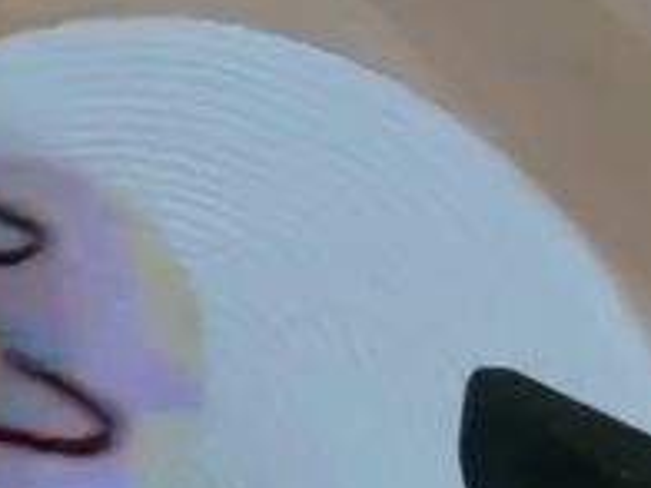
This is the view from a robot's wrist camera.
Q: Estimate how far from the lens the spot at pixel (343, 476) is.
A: 317mm.
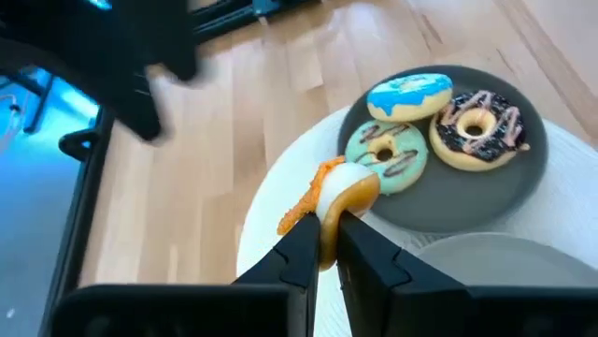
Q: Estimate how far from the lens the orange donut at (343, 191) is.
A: 105mm.
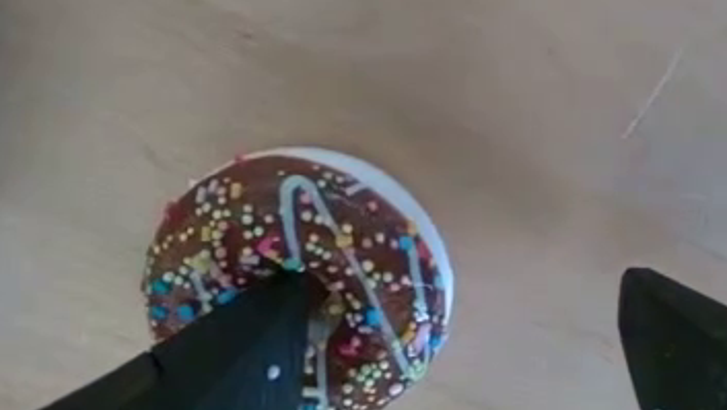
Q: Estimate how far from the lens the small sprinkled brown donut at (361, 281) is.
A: 95mm.
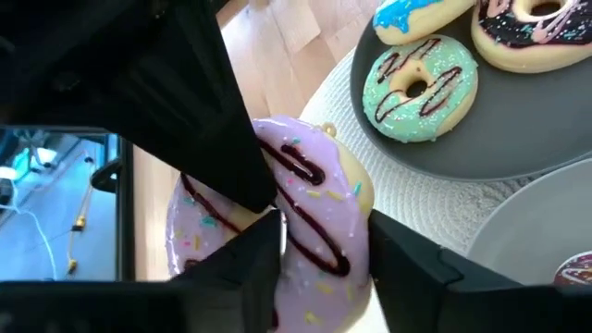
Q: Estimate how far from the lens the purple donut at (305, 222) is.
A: 97mm.
